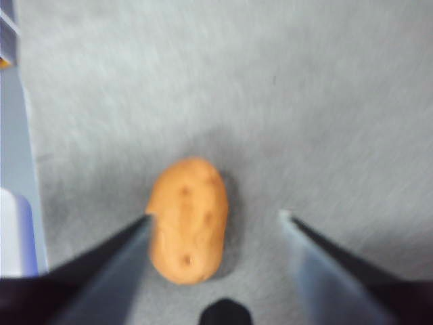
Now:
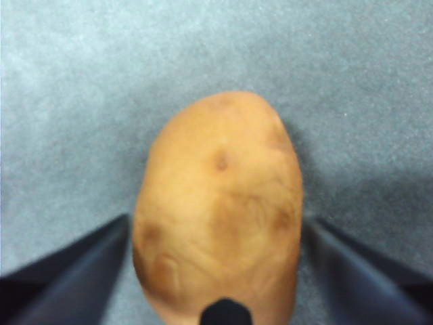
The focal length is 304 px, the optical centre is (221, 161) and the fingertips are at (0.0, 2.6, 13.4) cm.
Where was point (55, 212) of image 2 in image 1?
[96, 221]
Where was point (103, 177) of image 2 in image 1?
[125, 201]
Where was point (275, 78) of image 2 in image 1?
[222, 149]
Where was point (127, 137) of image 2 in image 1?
[139, 179]
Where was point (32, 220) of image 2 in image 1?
[82, 226]
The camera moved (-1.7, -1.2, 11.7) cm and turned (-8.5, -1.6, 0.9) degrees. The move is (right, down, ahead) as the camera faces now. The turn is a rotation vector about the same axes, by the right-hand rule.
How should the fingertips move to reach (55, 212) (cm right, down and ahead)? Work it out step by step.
In image 1: (96, 221)
Lens distortion: small
With the camera's turn undone = (96, 221) rotated by (8.5, 1.6, -0.9) degrees = (109, 177)
Shift in x = 109 − 55 = 54 px
Pixels from centre = 109 − 221 = -112 px
Depth = (focal length × move right − pixels from centre × move ahead) / shift = (304 × (-1.7) − (-112) × 11.7) / 54 = (-516.8 − (-1310.4)) / 54 = 793.6 / 54 = 14.7 cm
Right of the camera = (x − centre x) × depth / focal length = (55 − 221) × 14.7 / 304 = -8.0 cm
Down from the camera = (y − centre y) × depth / focal length = (212 − 161) × 14.7 / 304 = 2.5 cm
From the fingertips = (right, down, depth) − fingertips = (-8.0, 2.5, 14.7) − (0.0, 2.6, 13.4) = (-8.0, -0.1, 1.3) cm
Would the fingertips close on that exact spot? no
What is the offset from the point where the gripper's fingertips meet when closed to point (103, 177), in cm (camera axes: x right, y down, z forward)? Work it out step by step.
In image 1: (125, 201)
Lens distortion: small
With the camera's turn undone = (125, 201) rotated by (8.5, 1.6, -0.9) degrees = (135, 157)
Shift in x = 135 − 103 = 32 px
Pixels from centre = 135 − 221 = -86 px
Depth = (focal length × move right − pixels from centre × move ahead) / shift = (304 × (-1.7) − (-86) × 11.7) / 32 = (-516.8 − (-1006.2)) / 32 = 489.4 / 32 = 15.3 cm
Right of the camera = (x − centre x) × depth / focal length = (103 − 221) × 15.3 / 304 = -5.9 cm
Down from the camera = (y − centre y) × depth / focal length = (177 − 161) × 15.3 / 304 = 0.8 cm
From the fingertips = (right, down, depth) − fingertips = (-5.9, 0.8, 15.3) − (0.0, 2.6, 13.4) = (-5.9, -1.8, 1.9) cm
Would the fingertips close on that exact spot? no
